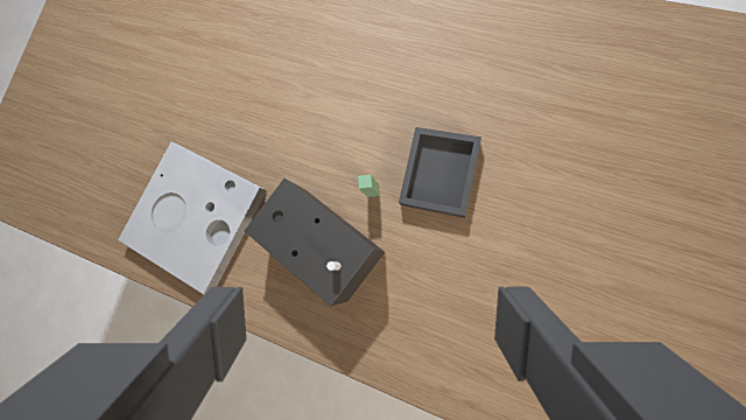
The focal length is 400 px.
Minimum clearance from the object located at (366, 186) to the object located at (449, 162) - 0.028 m
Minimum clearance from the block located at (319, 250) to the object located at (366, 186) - 0.041 m
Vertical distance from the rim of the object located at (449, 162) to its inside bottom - 0.014 m
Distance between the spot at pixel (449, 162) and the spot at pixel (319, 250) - 0.187 m
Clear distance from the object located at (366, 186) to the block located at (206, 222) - 0.137 m
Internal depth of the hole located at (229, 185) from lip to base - 0.008 m
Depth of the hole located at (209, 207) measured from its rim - 0.012 m
